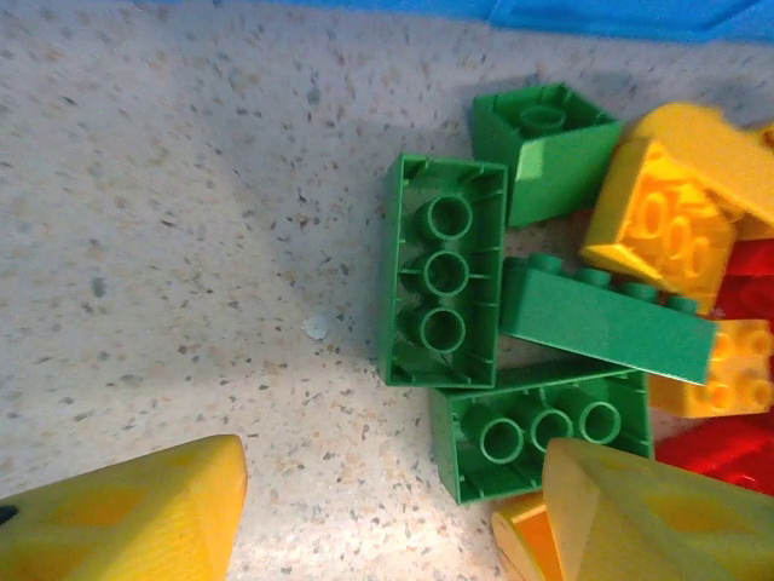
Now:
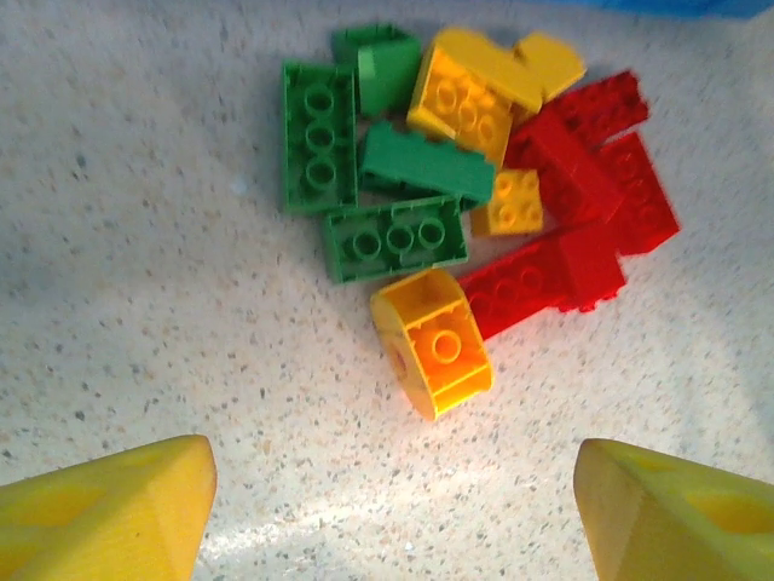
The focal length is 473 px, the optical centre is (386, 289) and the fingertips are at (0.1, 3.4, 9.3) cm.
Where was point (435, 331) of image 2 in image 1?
out of view
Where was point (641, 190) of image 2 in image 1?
out of view
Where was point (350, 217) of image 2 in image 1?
[480, 399]
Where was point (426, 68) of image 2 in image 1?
[628, 175]
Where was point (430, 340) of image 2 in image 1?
out of view
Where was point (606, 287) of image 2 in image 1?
out of view
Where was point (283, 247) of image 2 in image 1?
[372, 416]
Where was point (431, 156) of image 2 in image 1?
[618, 315]
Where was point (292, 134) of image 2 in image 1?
[404, 263]
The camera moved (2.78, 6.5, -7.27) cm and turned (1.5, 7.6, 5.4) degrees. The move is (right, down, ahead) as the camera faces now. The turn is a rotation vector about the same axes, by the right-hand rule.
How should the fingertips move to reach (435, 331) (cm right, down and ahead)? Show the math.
Same point in image 1: out of view, so can't triangulate
Depth ≈ 19.9 cm
Right of the camera = (x - centre x) × depth / focal length = (435 - 386) × 19.9 / 473 = 2.1 cm
Down from the camera = (y - centre y) × depth / focal length = (331 - 289) × 19.9 / 473 = 1.8 cm
From the fingertips = (right, down, depth) - fingertips = (2.1, 1.8, 19.9) - (0.1, 3.4, 9.3) = (2.0, -1.6, 10.6) cm
Between the fingers? no
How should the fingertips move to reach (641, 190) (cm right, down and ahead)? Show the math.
Same point in image 1: out of view, so can't triangulate
Depth ≈ 26.2 cm
Right of the camera ≈ 14.3 cm
Down from the camera ≈ -5.6 cm
From the fingertips = (right, down, depth) - fingertips = (14.3, -5.6, 26.2) - (0.1, 3.4, 9.3) = (14.2, -9.0, 16.9) cm
Between the fingers? no
